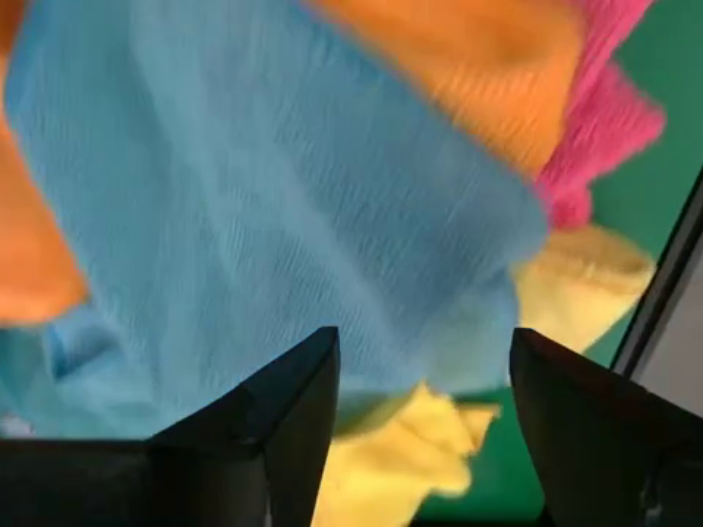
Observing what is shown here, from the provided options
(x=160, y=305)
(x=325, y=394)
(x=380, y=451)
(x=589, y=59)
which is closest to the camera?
(x=325, y=394)

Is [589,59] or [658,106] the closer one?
[589,59]

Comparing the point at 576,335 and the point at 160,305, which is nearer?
the point at 160,305

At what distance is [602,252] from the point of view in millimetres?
220

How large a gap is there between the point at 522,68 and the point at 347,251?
62 millimetres

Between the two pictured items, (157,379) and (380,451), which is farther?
(380,451)

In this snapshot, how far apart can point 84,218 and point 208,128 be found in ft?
0.18

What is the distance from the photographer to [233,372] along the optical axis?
0.17 meters

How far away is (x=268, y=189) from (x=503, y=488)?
302mm

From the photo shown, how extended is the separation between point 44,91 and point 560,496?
6.24 inches

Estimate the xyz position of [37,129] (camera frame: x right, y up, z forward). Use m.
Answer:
(-0.089, 0.038, 0.137)

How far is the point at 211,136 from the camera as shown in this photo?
136 mm

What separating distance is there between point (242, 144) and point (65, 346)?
13.9 cm

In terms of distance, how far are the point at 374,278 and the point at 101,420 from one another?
7.17 inches

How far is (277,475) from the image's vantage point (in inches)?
2.49

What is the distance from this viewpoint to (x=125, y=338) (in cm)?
17.7

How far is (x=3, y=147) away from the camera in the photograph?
14.9cm

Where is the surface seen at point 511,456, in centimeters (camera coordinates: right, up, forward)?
(11.1, -13.3, 32.2)

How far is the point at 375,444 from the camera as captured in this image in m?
0.30

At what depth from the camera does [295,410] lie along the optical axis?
7.0 centimetres

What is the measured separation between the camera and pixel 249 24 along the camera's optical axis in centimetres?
11.4

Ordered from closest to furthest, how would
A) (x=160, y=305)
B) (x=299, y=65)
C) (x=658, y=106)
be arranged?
(x=299, y=65)
(x=160, y=305)
(x=658, y=106)

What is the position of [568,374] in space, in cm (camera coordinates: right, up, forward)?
(3.6, -1.8, 7.7)
